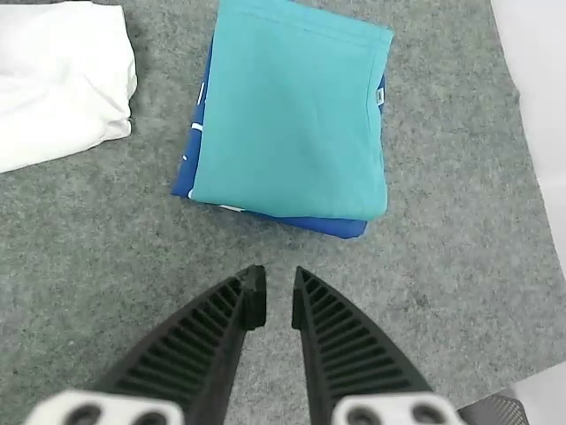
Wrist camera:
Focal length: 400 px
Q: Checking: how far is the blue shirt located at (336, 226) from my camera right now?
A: Around 312 millimeters.
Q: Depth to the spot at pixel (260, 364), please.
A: Roughly 301 millimeters from the viewpoint.
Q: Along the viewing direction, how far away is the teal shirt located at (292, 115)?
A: 298 millimeters or so.
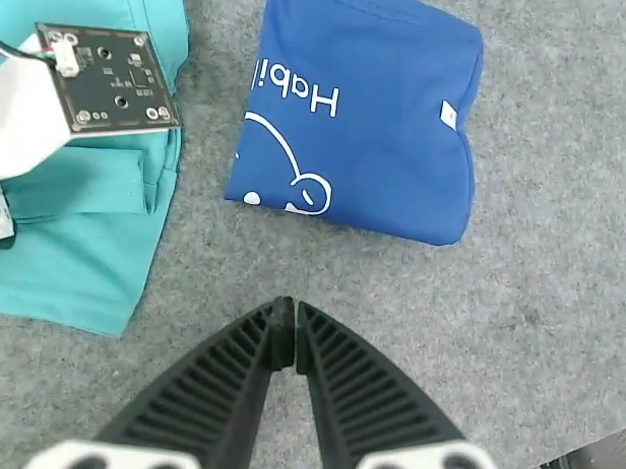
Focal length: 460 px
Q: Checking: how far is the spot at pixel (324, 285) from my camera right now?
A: Around 296 millimeters.
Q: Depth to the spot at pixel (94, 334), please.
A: Roughly 257 millimeters from the viewpoint.
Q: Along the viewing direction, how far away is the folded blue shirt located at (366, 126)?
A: 294 millimeters or so.
